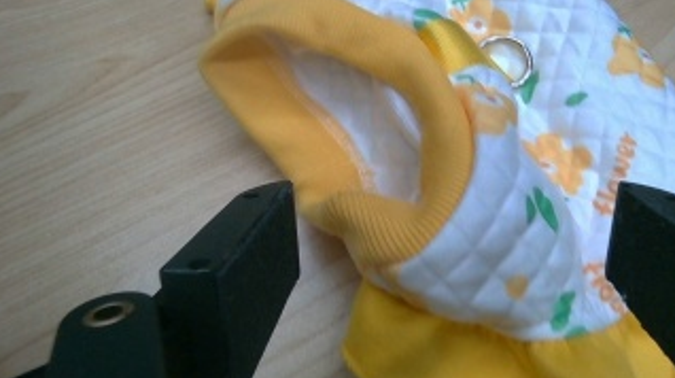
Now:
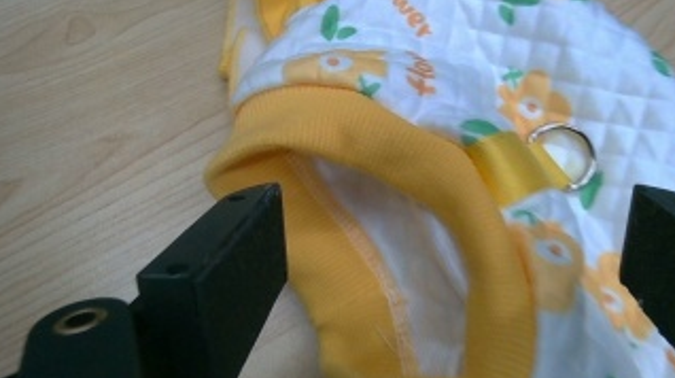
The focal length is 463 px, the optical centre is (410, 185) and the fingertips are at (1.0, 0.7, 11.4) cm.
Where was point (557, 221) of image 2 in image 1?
[494, 86]
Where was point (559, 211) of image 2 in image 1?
[495, 80]
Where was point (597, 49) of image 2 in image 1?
out of view
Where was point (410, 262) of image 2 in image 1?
[376, 141]
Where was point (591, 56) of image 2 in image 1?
out of view
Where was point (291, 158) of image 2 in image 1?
[272, 59]
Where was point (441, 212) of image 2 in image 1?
[398, 82]
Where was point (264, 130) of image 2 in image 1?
[248, 17]
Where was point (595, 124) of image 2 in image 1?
[531, 34]
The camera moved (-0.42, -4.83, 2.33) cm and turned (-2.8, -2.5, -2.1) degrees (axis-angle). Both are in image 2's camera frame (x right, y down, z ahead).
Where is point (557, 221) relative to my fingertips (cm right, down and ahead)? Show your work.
Match in image 1: (494, 86)
Lens distortion: small
Without the rotation = (494, 86) rotated by (2.8, 2.5, 2.1) degrees = (520, 65)
Shift in y = 65 − 221 = -156 px
Pixels from centre = 65 − 185 = -120 px
Depth = (focal length × move down − pixels from centre × move ahead) / shift = (463 × (-4.83) − (-120) × 2.33) / (-156) = (-2236.29 − (-279.6)) / (-156) = -1956.69 / (-156) = 12.5 cm
Right of the camera = (x − centre x) × depth / focal length = (557 − 410) × 12.5 / 463 = 4.0 cm
Down from the camera = (y − centre y) × depth / focal length = (221 − 185) × 12.5 / 463 = 1.0 cm
From the fingertips = (right, down, depth) − fingertips = (4.0, 1.0, 12.5) − (1.0, 0.7, 11.4) = (3.0, 0.3, 1.1) cm
Between the fingers? maybe
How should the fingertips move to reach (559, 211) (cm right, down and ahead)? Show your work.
Match in image 1: (495, 80)
Lens distortion: small
Without the rotation = (495, 80) rotated by (2.8, 2.5, 2.1) degrees = (522, 58)
Shift in y = 58 − 211 = -153 px
Pixels from centre = 58 − 185 = -127 px
Depth = (focal length × move down − pixels from centre × move ahead) / shift = (463 × (-4.83) − (-127) × 2.33) / (-153) = (-2236.29 − (-295.91)) / (-153) = -1940.38 / (-153) = 12.7 cm
Right of the camera = (x − centre x) × depth / focal length = (559 − 410) × 12.7 / 463 = 4.1 cm
Down from the camera = (y − centre y) × depth / focal length = (211 − 185) × 12.7 / 463 = 0.7 cm
From the fingertips = (right, down, depth) − fingertips = (4.1, 0.7, 12.7) − (1.0, 0.7, 11.4) = (3.1, 0.0, 1.3) cm
Between the fingers? maybe
